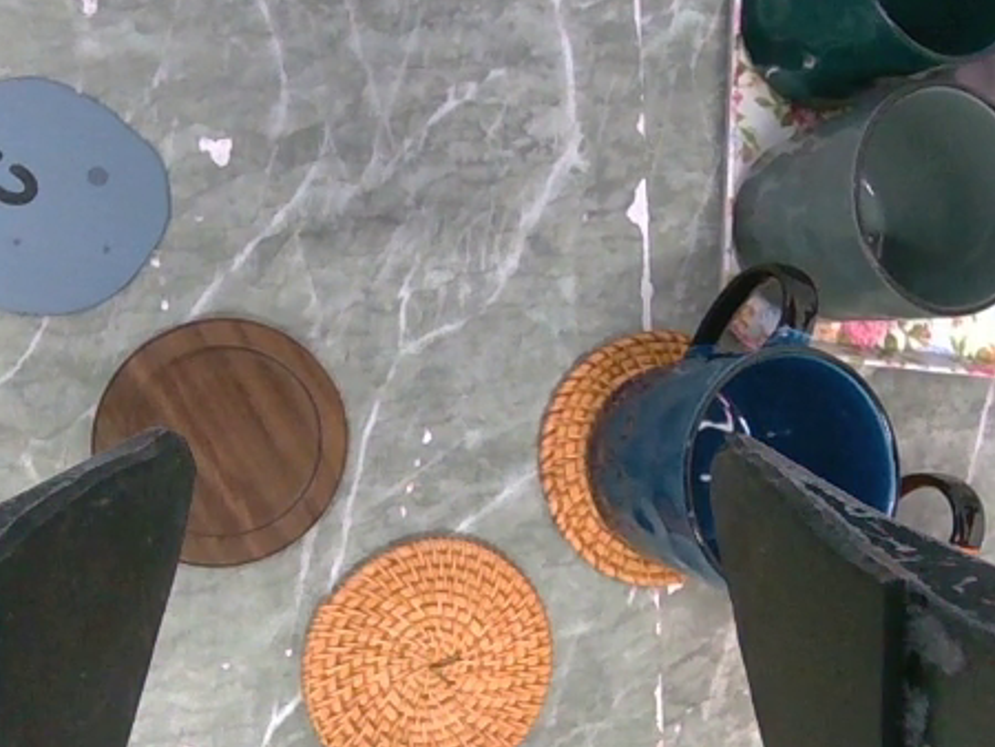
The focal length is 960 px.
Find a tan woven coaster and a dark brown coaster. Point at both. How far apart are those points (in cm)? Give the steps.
Tan woven coaster: pixel (430, 628), depth ~ 37.0 cm
Dark brown coaster: pixel (222, 383), depth ~ 34.8 cm
Difference in the image plane ~ 12.2 cm
Depth difference = 37.0 - 34.8 = 2.2 cm
Distance = sqrt(difference in the image plane**2 + depth difference**2) = sqrt(12.2**2 + 2.2**2) = 12.4 cm
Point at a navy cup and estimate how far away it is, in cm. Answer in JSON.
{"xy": [781, 396], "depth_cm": 36.7}
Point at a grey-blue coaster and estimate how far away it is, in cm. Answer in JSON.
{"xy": [27, 195], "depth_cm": 33.5}
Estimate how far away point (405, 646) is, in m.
0.366
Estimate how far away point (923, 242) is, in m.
0.407
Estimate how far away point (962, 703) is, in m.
0.072
